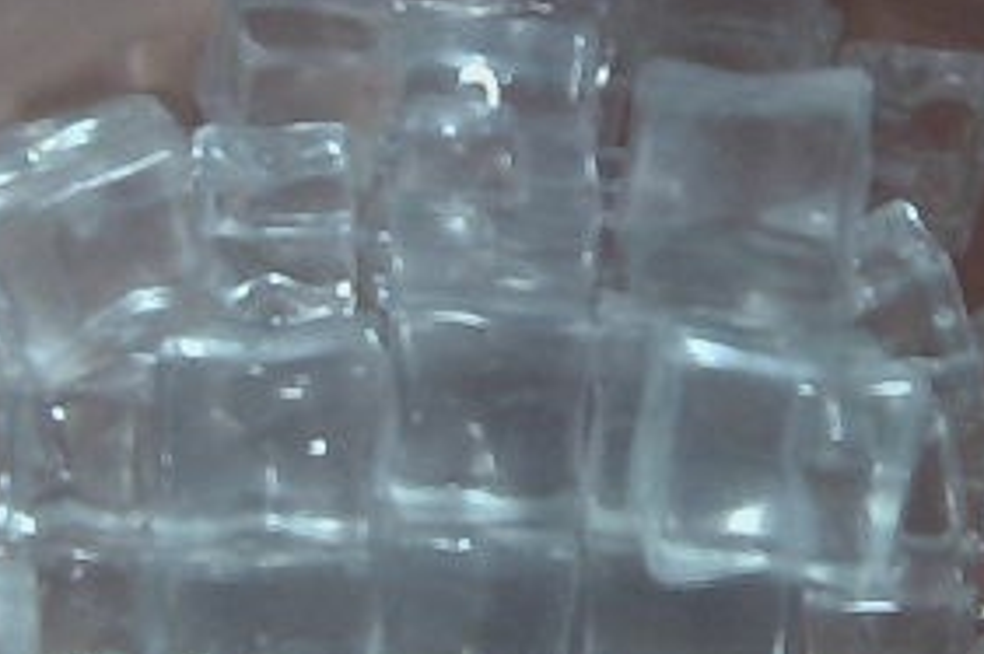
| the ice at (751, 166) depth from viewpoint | 17.1 cm |
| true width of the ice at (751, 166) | 2.5 cm |
